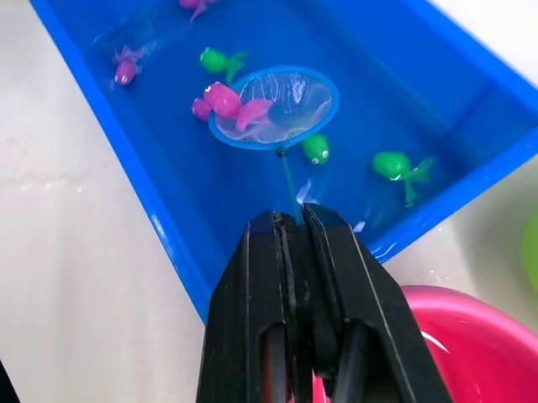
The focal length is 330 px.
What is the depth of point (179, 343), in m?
0.224
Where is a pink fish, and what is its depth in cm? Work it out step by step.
Pixel: (255, 111)
Endpoints: (237, 120), (272, 103)
Span in pixels = √((272 - 237)² + (120 - 103)²) = 39 px
True span ≈ 2.3 cm
Distance from the camera = focal length × true span / span in pixels = 330 × 2.3 / 39 = 19.5 cm
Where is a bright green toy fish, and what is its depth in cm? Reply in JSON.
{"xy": [392, 165], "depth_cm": 19.8}
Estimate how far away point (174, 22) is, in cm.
27.8
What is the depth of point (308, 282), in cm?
6.5
